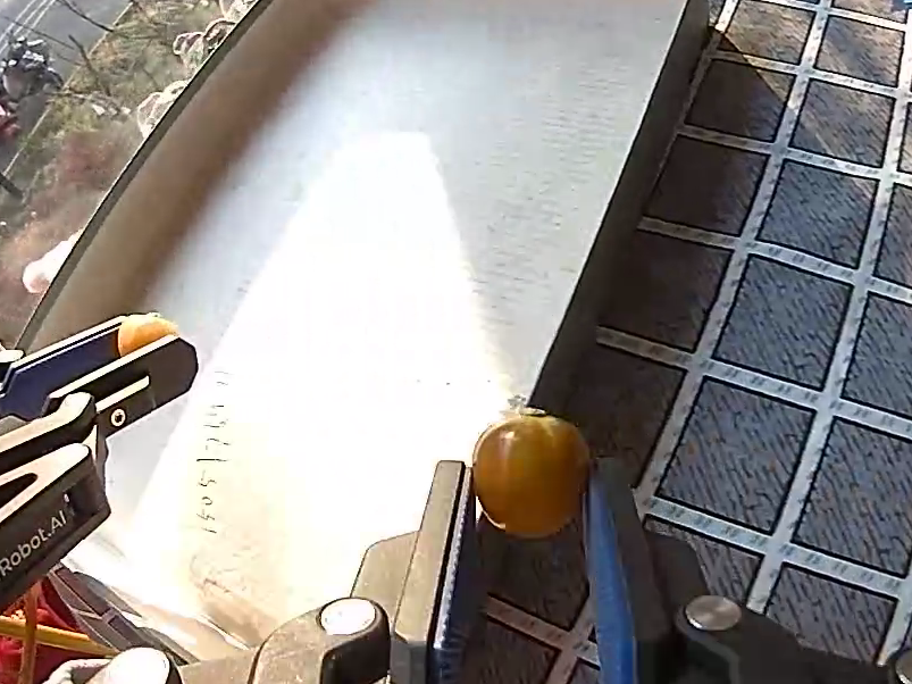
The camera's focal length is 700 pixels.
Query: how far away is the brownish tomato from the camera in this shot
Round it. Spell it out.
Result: eleven centimetres
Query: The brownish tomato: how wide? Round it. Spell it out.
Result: two centimetres
